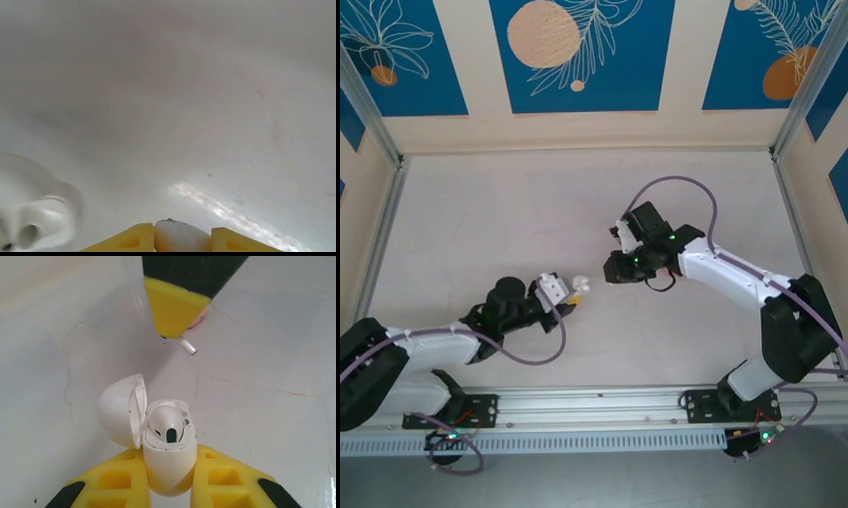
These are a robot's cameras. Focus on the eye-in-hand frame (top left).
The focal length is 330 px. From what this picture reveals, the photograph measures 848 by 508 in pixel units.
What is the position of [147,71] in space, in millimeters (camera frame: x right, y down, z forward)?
(-13, -36, 216)

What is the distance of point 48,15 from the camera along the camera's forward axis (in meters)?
0.256

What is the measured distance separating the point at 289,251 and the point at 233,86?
0.097 meters

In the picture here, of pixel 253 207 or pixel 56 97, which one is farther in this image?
pixel 56 97

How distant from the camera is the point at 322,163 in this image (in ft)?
0.552

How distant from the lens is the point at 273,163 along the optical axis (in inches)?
7.13

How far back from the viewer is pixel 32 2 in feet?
0.866

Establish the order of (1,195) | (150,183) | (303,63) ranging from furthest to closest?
(150,183)
(303,63)
(1,195)

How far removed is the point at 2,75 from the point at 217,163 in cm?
20.8

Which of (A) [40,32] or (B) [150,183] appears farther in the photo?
(A) [40,32]

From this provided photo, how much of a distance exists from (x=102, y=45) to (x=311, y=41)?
137 mm

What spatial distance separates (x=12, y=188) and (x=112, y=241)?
45 mm

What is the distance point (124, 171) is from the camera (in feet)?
0.772

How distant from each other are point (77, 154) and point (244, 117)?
13.5cm

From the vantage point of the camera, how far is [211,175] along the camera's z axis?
201mm

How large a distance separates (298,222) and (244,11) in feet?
0.389

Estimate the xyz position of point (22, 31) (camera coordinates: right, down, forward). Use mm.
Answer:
(-118, -77, 273)

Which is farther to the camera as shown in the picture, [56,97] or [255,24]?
[56,97]

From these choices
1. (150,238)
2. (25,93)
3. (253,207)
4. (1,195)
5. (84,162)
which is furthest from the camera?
(25,93)

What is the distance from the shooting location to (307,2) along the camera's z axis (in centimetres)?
16.4

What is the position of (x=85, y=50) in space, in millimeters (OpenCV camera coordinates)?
(-59, -54, 241)

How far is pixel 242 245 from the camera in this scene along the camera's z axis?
7.9cm

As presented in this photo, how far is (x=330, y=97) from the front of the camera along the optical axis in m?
0.163
